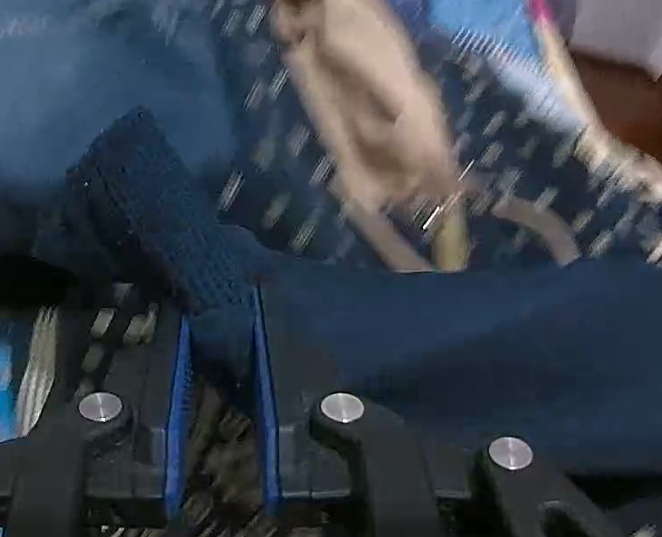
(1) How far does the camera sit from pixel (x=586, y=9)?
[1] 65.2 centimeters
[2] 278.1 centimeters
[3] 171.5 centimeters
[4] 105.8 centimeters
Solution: 3
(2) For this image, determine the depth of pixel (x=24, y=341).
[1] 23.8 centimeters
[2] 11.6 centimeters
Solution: 1
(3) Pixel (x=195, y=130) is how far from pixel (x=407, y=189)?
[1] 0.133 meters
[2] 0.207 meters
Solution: 1
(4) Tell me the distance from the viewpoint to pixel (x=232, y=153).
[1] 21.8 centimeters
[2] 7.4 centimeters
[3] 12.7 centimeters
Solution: 1
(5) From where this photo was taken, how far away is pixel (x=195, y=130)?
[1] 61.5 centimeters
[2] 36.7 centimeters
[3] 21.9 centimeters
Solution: 3
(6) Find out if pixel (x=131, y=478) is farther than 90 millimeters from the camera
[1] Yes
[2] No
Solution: 2
